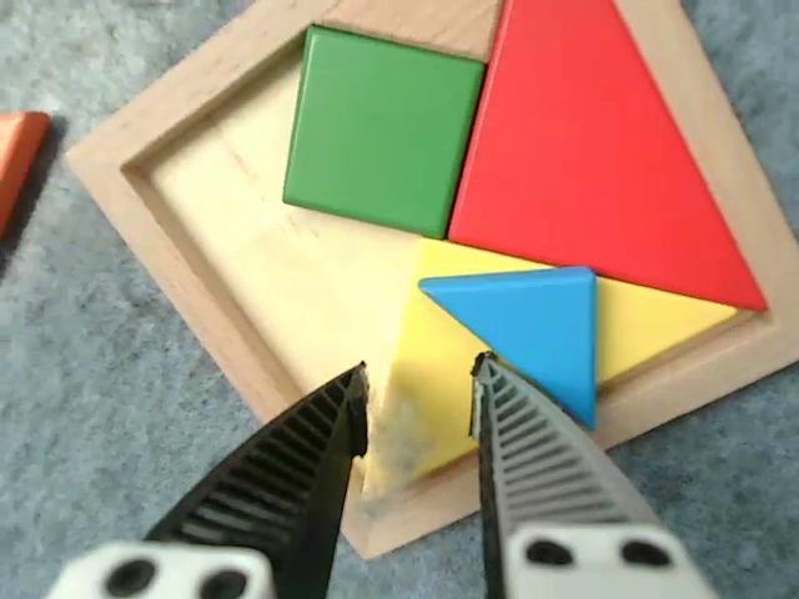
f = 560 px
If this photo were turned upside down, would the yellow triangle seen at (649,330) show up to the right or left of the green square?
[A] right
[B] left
[B] left
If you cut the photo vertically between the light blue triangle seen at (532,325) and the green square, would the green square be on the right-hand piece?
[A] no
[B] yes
[A] no
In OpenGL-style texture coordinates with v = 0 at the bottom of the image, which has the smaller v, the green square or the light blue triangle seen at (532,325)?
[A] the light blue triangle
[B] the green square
[A] the light blue triangle
